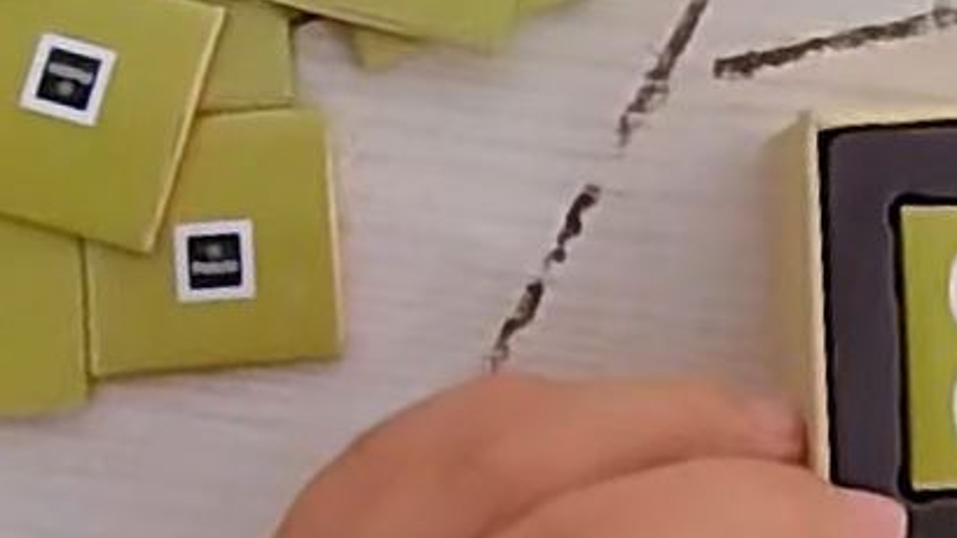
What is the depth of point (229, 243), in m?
0.236
